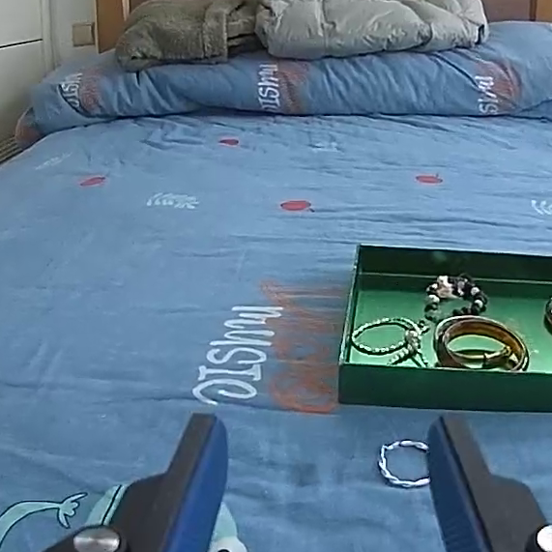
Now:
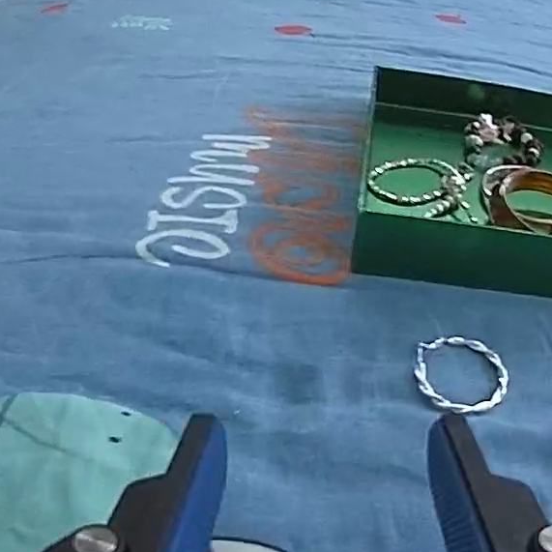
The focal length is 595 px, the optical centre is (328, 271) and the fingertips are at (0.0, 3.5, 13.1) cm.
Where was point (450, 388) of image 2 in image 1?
[401, 472]
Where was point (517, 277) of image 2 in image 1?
[454, 399]
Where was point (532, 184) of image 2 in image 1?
[473, 329]
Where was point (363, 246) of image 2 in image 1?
[346, 386]
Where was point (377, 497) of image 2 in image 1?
[352, 537]
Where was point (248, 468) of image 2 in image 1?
[274, 523]
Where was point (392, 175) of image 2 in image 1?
[368, 332]
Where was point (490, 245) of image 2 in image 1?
[435, 380]
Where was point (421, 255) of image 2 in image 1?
[385, 390]
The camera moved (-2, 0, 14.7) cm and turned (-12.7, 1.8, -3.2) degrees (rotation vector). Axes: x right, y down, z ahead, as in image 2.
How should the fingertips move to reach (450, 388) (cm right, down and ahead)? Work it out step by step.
In image 1: (401, 472)
Lens distortion: small
With the camera's turn undone = (401, 472) rotated by (12.7, -1.8, 3.2) degrees = (372, 336)
Shift in x = 372 − 450 = -78 px
Pixels from centre = 372 − 328 = 44 px
Depth = (focal length × move right − pixels from centre × move ahead) / shift = (595 × (-2) − 44 × 14.7) / (-78) = (-1190 − 646.8) / (-78) = -1836.8 / (-78) = 23.5 cm
Right of the camera ≈ 5.0 cm
Down from the camera ≈ 4.8 cm
Offset = (right, down, depth) − fingertips = (5.0, 4.8, 23.5) − (0.0, 3.5, 13.1) = (5.0, 1.3, 10.4) cm
Between the fingers? no
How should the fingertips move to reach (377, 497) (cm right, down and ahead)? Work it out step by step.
In image 1: (352, 537)
Lens distortion: too large to triangulate
Depth ≈ 20.0 cm
Right of the camera ≈ 1.7 cm
Down from the camera ≈ 8.0 cm
Offset = (right, down, depth) − fingertips = (1.7, 8.0, 20.0) − (0.0, 3.5, 13.1) = (1.7, 4.5, 6.9) cm
Between the fingers? no
